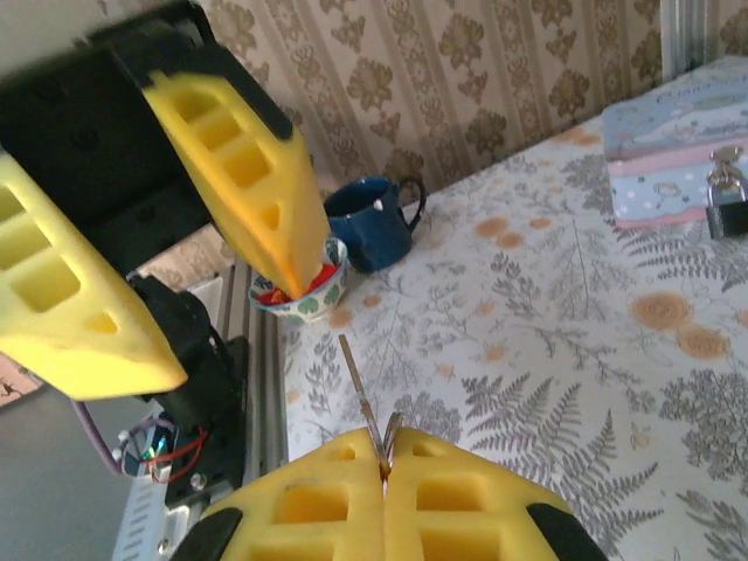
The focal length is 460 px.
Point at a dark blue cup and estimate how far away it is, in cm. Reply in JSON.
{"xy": [365, 213], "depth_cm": 49.6}
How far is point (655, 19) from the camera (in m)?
0.675
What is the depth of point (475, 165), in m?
0.733
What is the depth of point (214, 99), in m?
0.119
